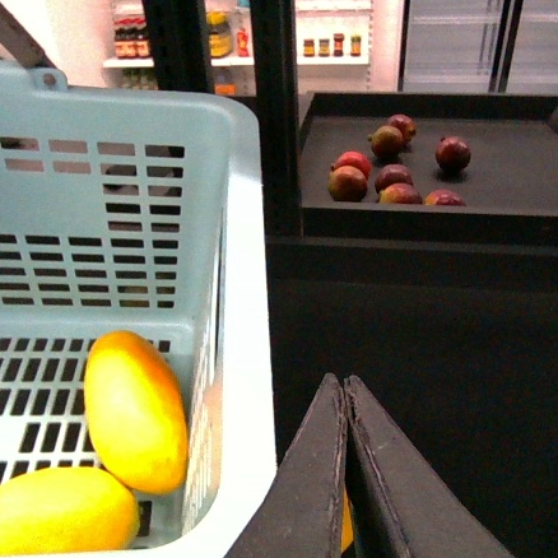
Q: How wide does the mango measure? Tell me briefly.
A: The mango: about 59mm.
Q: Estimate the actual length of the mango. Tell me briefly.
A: Maybe 111mm.
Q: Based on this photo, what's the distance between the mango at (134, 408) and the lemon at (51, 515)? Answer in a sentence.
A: It's about 70mm.
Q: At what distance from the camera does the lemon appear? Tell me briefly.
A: Somewhere near 265mm.
